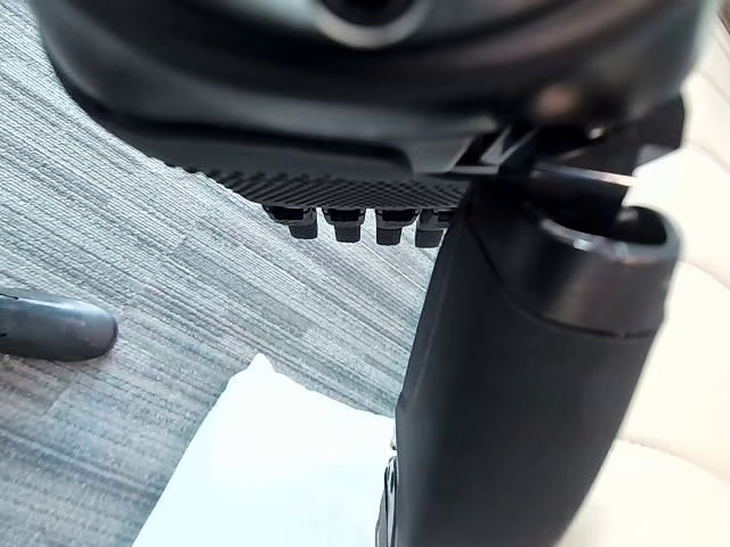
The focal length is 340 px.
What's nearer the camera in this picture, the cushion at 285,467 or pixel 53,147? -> the cushion at 285,467
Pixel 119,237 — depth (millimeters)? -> about 420 millimetres
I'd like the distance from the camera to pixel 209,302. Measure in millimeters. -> about 451 millimetres
